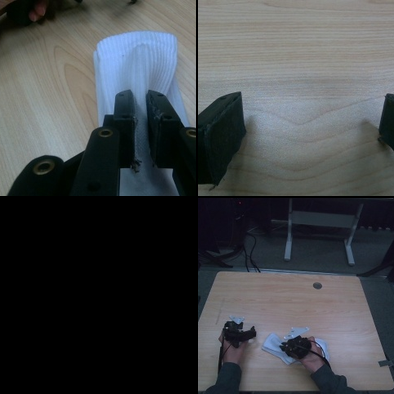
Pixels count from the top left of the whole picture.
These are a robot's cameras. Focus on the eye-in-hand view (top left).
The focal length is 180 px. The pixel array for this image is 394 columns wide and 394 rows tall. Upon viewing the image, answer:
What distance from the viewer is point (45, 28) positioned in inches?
8.25

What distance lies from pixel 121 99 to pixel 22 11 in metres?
0.169

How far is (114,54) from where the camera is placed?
146 millimetres

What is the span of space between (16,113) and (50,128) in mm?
37

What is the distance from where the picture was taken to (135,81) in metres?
0.110

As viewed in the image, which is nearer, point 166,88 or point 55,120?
point 166,88

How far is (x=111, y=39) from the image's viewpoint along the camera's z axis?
0.151 m

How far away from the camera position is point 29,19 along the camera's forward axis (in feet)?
0.692

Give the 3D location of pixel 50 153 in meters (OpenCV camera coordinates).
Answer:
(-0.036, 0.044, 0.145)

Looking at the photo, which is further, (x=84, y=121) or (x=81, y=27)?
(x=81, y=27)

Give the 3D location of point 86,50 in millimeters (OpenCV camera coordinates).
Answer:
(-12, -49, 185)

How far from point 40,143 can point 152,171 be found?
9.6 centimetres

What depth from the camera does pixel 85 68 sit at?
0.175 m

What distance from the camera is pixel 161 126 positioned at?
73mm

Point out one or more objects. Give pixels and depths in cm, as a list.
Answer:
- white ribbed sock (141, 57): 11.9 cm

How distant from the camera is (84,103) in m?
0.159

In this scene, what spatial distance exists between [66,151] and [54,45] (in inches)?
4.45

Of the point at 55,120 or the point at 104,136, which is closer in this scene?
the point at 104,136
